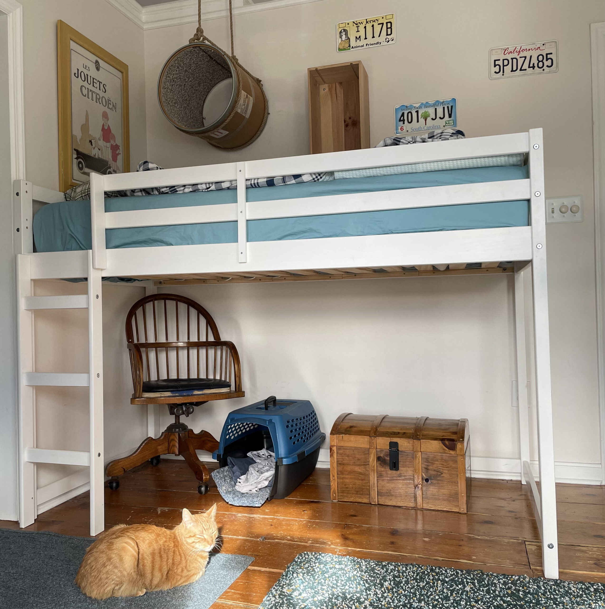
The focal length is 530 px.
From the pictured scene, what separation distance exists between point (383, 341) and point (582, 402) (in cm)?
95

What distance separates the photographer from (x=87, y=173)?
2520 mm

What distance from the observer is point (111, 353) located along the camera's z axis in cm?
270

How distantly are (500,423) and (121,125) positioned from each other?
2.49 metres

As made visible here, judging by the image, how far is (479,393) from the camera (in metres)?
2.54

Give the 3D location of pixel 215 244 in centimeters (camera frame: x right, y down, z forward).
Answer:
(-32, -22, 192)

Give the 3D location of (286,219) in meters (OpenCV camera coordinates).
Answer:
(-0.05, -0.30, 1.85)

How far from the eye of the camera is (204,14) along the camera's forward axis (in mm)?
2939

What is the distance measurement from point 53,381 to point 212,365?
102 centimetres

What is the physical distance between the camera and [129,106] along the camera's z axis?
2918 mm

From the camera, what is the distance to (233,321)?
2893 mm

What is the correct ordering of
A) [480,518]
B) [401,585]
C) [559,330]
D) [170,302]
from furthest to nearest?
[170,302] → [559,330] → [480,518] → [401,585]

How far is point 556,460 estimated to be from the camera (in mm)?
2461

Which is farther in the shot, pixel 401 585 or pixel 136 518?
pixel 136 518

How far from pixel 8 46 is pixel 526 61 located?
2257 millimetres

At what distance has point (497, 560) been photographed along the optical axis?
1.69 metres

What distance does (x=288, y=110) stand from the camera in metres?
2.85

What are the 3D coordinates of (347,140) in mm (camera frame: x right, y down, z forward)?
(232, -846, 2711)

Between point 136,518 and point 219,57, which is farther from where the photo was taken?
point 219,57

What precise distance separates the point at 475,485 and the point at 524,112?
176cm

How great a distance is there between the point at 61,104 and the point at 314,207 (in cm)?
137

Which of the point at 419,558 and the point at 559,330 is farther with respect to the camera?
the point at 559,330

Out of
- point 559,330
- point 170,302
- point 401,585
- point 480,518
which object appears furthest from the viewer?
point 170,302
